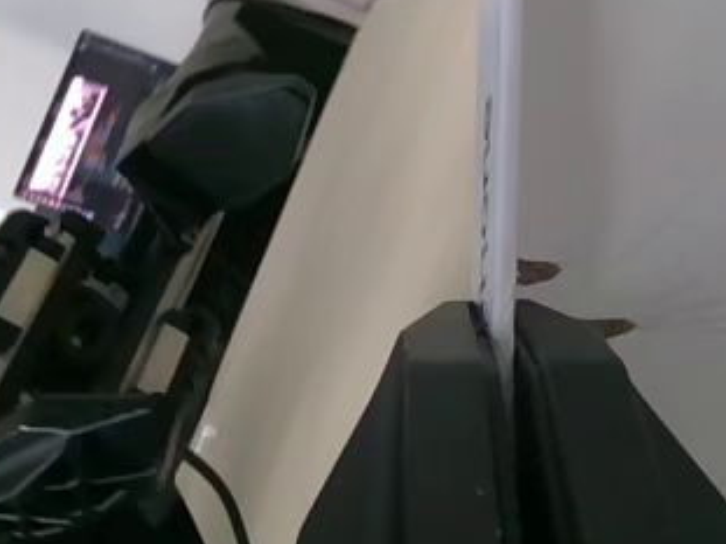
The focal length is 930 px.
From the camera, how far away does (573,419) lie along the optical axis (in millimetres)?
70

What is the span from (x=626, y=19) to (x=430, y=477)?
3.39 inches

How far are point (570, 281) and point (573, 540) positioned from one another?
0.054m

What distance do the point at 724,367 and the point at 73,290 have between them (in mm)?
168

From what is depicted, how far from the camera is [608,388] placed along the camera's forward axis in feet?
0.240

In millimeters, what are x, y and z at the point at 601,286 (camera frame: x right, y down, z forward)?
(30, 2, 115)

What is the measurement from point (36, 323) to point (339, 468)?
0.174 meters

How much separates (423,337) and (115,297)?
0.573ft

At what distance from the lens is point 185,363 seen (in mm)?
240

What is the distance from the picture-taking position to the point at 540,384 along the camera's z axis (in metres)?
0.074

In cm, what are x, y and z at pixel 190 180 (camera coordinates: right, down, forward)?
(-16.4, -8.7, 88.8)

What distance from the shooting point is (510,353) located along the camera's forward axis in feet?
0.260

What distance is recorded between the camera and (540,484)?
2.64 inches

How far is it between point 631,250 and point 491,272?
41 millimetres

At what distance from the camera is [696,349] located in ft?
0.389

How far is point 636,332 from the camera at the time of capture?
0.386ft

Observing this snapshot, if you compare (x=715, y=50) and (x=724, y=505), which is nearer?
(x=724, y=505)

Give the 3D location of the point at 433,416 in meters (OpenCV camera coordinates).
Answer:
(0.005, 0.011, 0.071)

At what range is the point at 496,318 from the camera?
0.273 ft
